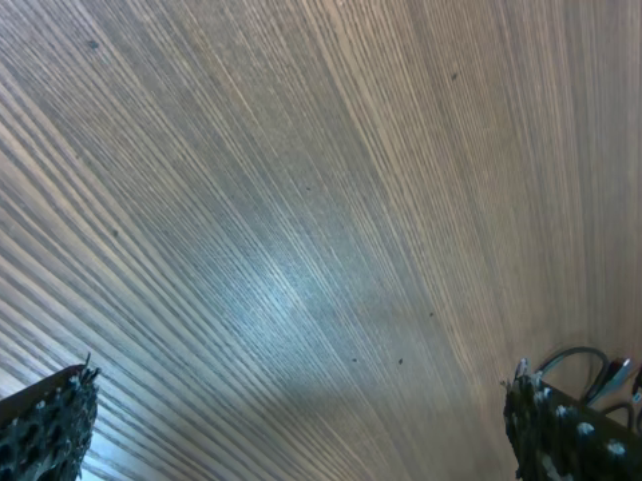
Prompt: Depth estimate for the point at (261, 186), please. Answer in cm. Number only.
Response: 22.8

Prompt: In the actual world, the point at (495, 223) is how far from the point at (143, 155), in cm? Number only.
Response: 24.7

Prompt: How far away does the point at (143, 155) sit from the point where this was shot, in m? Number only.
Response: 0.196

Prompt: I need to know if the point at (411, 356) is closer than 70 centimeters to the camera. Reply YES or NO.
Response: YES.

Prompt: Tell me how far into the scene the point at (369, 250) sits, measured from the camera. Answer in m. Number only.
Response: 0.279

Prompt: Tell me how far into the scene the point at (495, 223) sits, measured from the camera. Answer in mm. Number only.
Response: 324

